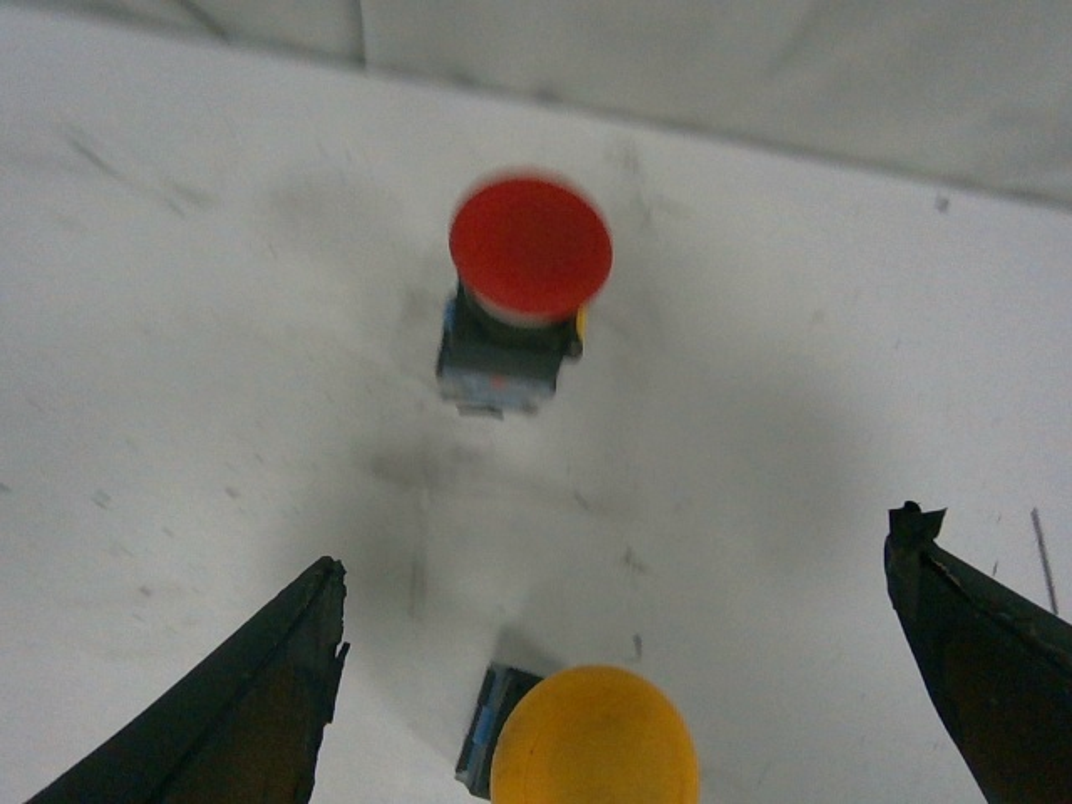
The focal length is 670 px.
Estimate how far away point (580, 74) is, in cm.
24.2
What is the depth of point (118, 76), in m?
0.234
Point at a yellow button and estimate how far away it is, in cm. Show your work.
Position in the image: (587, 737)
Edge pixels: (501, 734), (689, 734)
Span in the image = 689 - 501 = 188 px
Real span ≈ 3.4 cm
Distance from the camera = focal length × real span / span in the image = 670 × 3.4 / 188 = 12.1 cm
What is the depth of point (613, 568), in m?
0.205
